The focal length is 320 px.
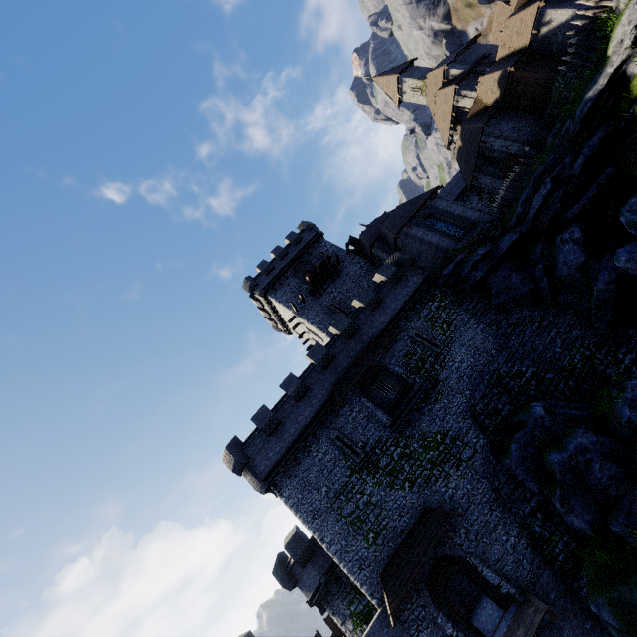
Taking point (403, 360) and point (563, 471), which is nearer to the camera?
point (563, 471)

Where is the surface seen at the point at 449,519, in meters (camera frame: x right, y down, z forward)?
(7.11, 10.89, 17.30)

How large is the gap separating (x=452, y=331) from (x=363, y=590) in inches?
659

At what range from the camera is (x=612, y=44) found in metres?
18.1

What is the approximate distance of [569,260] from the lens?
20.3 meters

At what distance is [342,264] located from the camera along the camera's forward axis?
35.8 m

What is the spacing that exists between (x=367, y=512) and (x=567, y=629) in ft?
33.0

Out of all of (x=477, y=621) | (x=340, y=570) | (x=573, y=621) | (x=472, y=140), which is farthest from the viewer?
(x=472, y=140)

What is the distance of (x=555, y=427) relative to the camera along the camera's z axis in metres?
16.6

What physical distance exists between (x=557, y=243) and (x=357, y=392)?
16445 millimetres

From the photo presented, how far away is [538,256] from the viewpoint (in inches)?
871

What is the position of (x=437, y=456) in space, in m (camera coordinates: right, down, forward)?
(7.32, 8.48, 19.59)

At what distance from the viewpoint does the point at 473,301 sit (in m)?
24.0

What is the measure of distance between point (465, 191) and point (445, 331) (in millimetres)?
31547

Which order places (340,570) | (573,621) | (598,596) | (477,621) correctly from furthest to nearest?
(340,570)
(477,621)
(573,621)
(598,596)

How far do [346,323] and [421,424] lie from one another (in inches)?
345

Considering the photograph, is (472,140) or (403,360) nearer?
(403,360)

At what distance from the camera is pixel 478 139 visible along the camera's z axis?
2944 centimetres

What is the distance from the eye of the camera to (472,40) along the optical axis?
3650 cm

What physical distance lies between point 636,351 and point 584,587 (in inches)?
512

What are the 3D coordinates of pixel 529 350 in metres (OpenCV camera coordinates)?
(13.89, 2.13, 21.02)

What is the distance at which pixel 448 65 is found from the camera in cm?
3556
